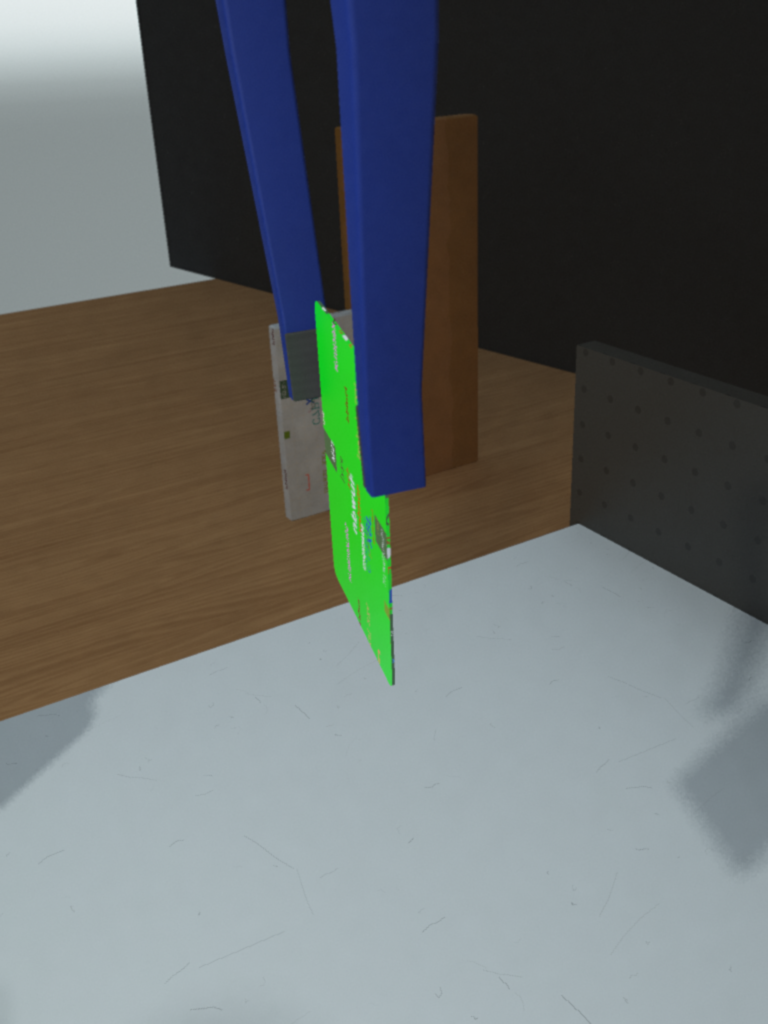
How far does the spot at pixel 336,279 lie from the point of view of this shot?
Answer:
4.27m.
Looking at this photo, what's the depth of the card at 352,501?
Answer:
0.26m.
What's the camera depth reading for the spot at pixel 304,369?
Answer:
0.28m.
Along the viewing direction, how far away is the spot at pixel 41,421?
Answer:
3.25m.
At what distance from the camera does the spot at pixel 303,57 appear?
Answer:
3.99m.
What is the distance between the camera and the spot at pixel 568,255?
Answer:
3.33m.
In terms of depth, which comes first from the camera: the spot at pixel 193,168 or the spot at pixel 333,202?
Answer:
The spot at pixel 333,202.
